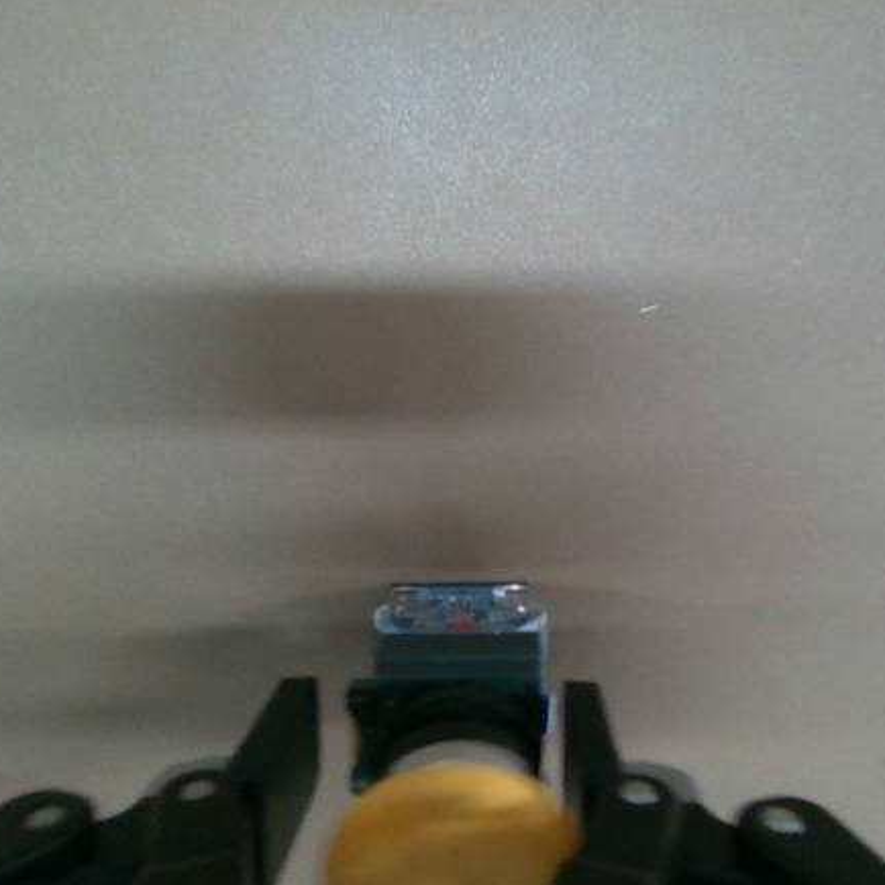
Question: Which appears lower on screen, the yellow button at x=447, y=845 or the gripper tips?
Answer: the yellow button at x=447, y=845

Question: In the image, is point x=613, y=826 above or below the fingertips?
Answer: below

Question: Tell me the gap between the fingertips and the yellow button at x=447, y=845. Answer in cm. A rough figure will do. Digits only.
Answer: 5

